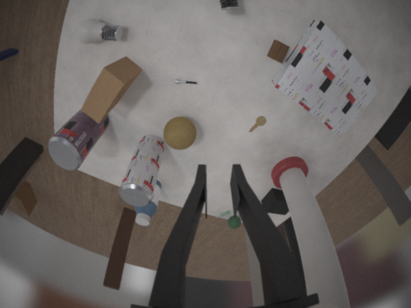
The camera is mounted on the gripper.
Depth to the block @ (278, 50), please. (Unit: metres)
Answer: about 0.236 metres
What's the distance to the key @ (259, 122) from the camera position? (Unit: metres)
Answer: about 0.330 metres
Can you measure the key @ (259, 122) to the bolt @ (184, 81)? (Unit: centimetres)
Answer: about 15.2 centimetres
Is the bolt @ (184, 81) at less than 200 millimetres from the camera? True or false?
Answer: false
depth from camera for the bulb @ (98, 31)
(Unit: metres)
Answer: about 0.196 metres
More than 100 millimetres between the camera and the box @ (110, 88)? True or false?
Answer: true
